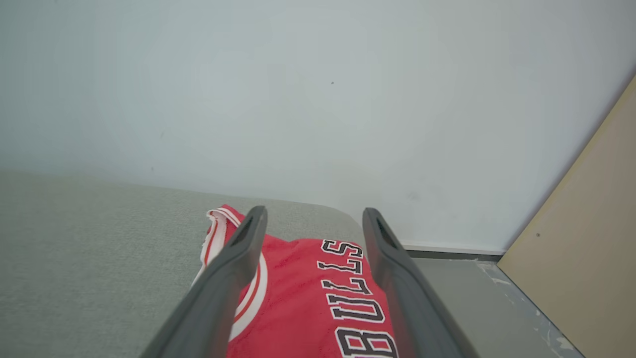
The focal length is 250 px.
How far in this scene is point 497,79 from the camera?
1.990 feet

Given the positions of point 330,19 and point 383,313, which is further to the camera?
point 330,19

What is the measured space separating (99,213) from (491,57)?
2.722 feet

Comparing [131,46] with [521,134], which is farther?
[521,134]

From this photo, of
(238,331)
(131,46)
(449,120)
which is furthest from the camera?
(449,120)

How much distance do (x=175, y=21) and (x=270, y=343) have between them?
57.0 centimetres

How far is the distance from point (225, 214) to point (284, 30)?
0.412 meters

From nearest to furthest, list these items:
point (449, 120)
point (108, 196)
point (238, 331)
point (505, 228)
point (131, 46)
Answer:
point (238, 331)
point (108, 196)
point (131, 46)
point (449, 120)
point (505, 228)

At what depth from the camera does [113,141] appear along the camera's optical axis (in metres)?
0.558

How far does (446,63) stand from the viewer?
1.888 ft

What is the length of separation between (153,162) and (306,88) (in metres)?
0.414

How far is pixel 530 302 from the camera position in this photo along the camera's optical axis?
80.3 cm

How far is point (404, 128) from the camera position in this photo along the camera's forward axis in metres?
0.643

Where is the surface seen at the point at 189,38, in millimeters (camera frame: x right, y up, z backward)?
(-252, 283, -484)

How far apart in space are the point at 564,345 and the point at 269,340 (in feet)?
3.221

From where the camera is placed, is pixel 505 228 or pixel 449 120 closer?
pixel 449 120

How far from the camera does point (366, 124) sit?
2.046 feet

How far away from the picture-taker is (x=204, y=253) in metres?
0.255

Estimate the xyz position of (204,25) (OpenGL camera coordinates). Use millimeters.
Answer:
(-218, 305, -477)

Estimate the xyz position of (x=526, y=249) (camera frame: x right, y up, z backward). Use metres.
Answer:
(0.770, -0.257, -0.855)

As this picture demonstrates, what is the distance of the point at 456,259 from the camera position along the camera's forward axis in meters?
0.946

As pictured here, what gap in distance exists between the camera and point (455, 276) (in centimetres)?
86.4

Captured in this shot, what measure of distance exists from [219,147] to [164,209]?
28.8cm
